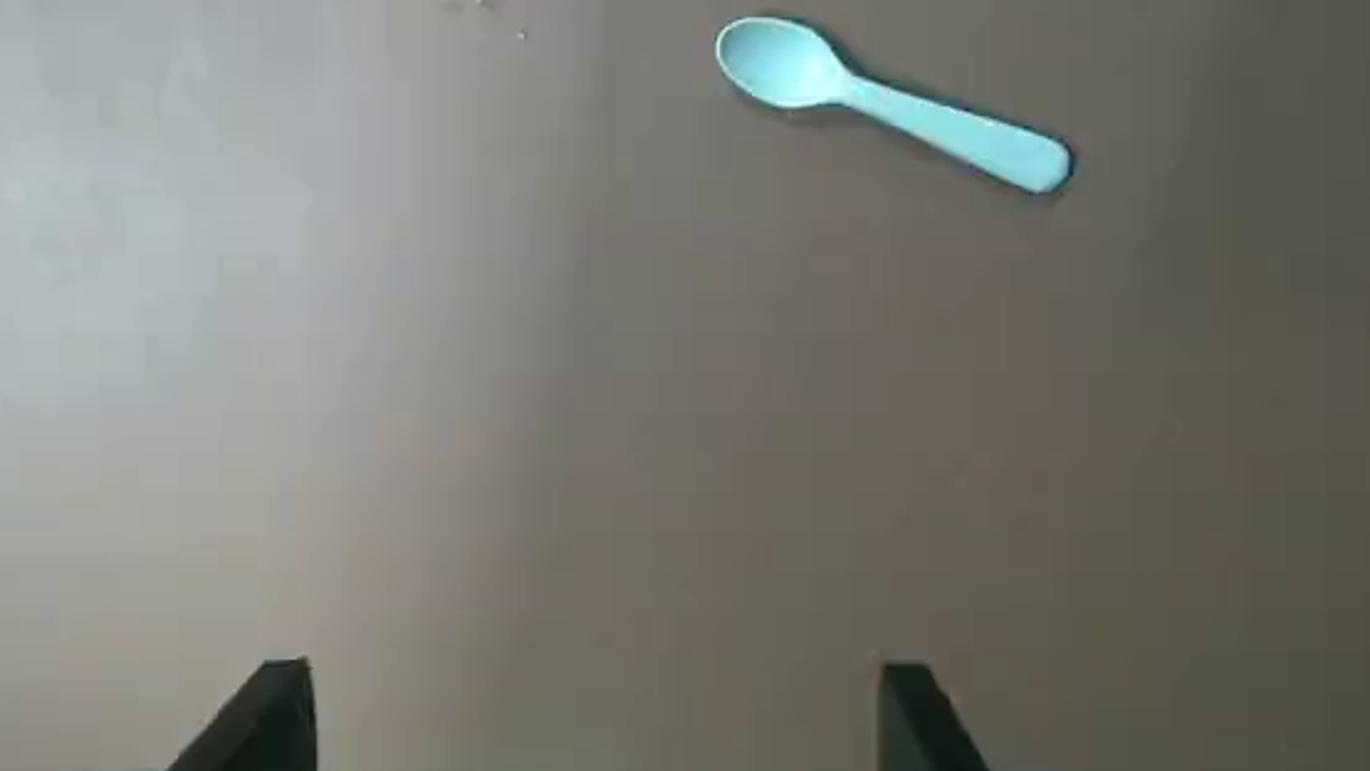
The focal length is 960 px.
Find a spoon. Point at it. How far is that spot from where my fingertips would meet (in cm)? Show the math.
Where the fingertips would meet: at (603, 673), depth ≈ 15.6 cm
Spoon: at (777, 60), depth ≈ 39.7 cm
Ahead = object depth - fingertip depth = 39.7 - 15.6 = 24.1 cm
Right of the fingertips ≈ 5.9 cm
Down from the fingertips ≈ -17.0 cm
Straight-line distance = √(ahead² + right² + down²) = √(24.1² + 5.9² + (-17.0)²) = 30.1 cm
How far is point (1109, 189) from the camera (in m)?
0.413
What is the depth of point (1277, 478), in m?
0.450
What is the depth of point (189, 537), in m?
0.486
